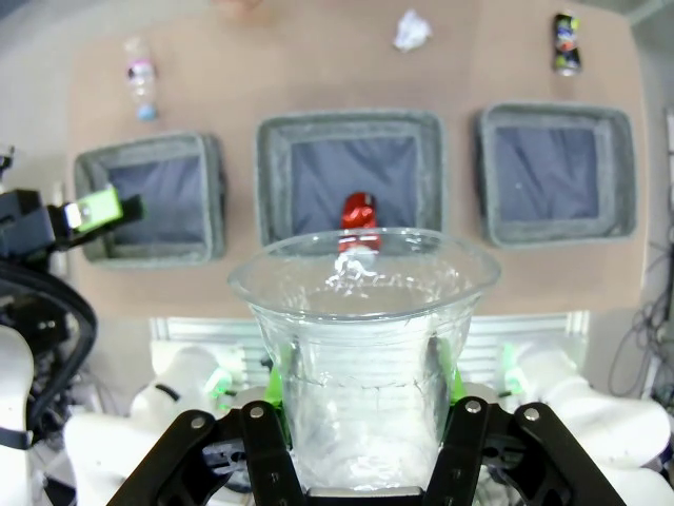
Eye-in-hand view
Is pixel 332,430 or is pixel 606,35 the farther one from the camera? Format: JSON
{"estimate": "pixel 606,35"}
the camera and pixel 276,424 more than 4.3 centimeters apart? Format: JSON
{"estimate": true}
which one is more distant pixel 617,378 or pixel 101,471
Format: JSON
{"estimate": "pixel 617,378"}
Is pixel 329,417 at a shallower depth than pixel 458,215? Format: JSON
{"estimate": true}
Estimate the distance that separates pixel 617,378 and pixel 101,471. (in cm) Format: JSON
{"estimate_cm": 210.6}
